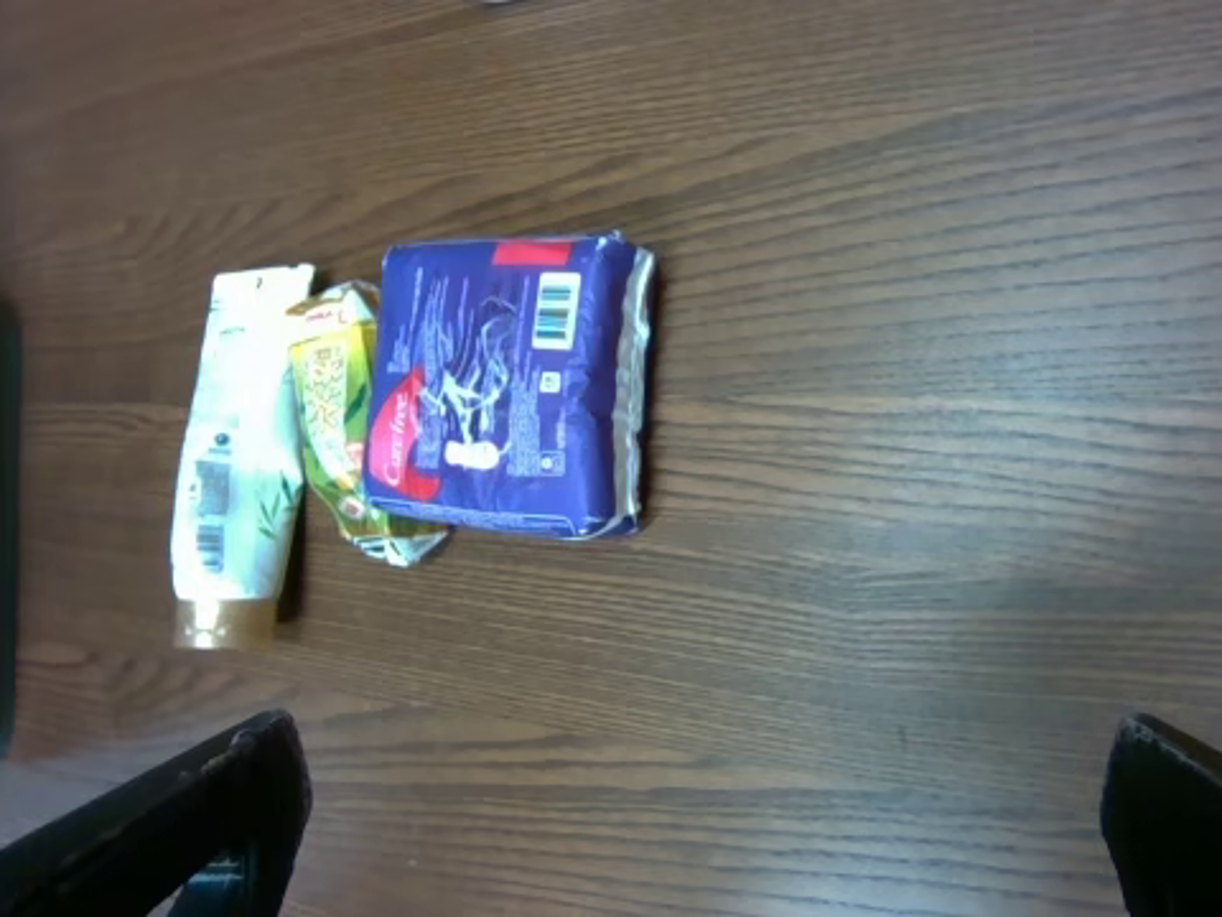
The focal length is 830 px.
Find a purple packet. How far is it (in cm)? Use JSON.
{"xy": [510, 383], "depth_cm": 35.5}
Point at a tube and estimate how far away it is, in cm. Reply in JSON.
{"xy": [238, 472], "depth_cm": 44.4}
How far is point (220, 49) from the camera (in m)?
0.518
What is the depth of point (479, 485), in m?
0.359
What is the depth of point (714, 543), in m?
0.380
